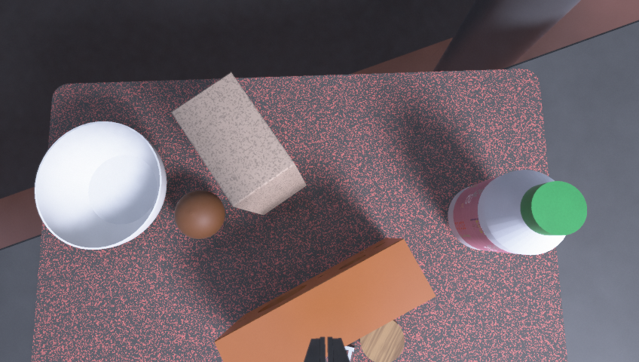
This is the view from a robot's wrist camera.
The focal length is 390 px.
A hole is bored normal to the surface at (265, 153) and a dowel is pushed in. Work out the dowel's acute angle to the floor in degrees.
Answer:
90
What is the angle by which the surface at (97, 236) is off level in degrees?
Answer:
56
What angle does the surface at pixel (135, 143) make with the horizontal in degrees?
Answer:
54
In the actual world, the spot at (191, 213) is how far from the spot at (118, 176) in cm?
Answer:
9.4
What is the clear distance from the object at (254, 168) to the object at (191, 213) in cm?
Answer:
2.0
